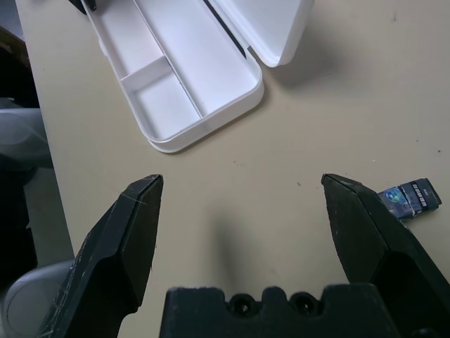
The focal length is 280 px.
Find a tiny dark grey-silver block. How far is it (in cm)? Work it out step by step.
Location: (409, 198)
Endpoints: (404, 183), (416, 216)
Apparent span = sqrt((416 - 404)^2 + (216 - 183)^2) = 35 px
True span ≈ 1.6 cm
Distance from the camera = focal length * true span / apparent span = 280 * 1.6 / 35 = 12.8 cm
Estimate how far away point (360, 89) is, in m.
0.170
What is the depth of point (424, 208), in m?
0.134
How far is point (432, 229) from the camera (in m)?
0.138
